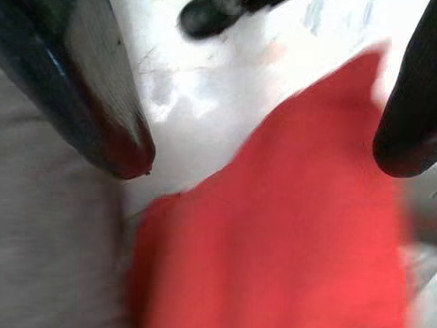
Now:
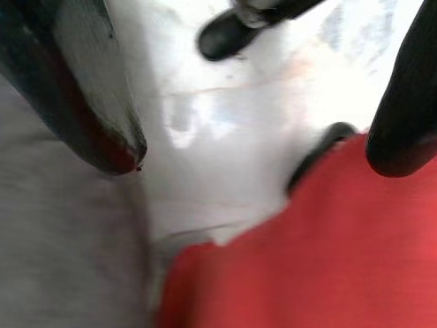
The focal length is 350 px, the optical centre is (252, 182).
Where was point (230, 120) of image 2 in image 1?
[210, 99]
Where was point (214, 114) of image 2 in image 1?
[194, 92]
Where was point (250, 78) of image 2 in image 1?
[231, 59]
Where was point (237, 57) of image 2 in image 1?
[218, 38]
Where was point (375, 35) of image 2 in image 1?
[356, 24]
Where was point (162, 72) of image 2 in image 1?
[144, 48]
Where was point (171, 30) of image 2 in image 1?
[154, 5]
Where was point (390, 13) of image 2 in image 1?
[371, 5]
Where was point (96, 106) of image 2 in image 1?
on the gripper
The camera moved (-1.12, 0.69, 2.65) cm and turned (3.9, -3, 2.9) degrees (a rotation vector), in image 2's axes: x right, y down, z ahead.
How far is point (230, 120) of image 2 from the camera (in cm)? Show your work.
In image 1: (210, 99)
Lens distortion: small
Without the rotation = (210, 99) rotated by (-3.9, 3, -2.9) degrees = (225, 126)
Disparity in y = 126 - 120 = 6 px, too small to triangulate
Depth ≈ 64.6 cm
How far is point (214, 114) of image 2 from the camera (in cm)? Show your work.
In image 1: (194, 92)
Lens distortion: small
Without the rotation = (194, 92) rotated by (-3.9, 3, -2.9) degrees = (210, 120)
Disparity in y = 120 - 114 = 6 px, too small to triangulate
Depth ≈ 64.0 cm
